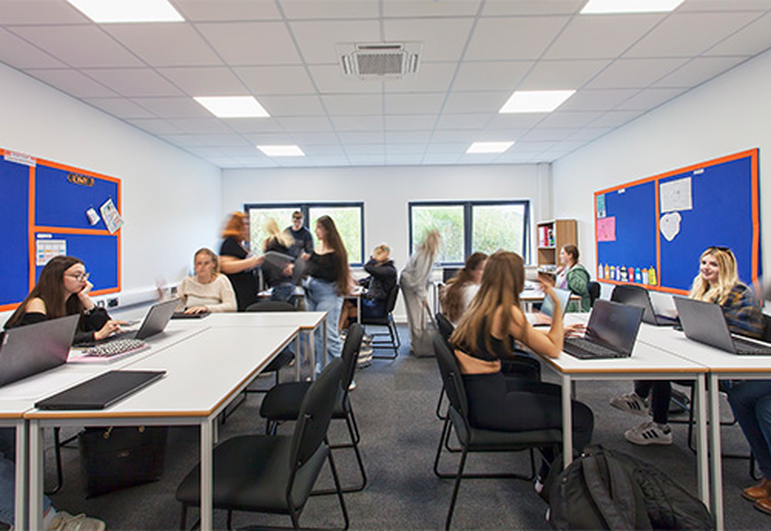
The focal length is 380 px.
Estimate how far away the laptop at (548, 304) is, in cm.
251.6
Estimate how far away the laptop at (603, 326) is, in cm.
185.5
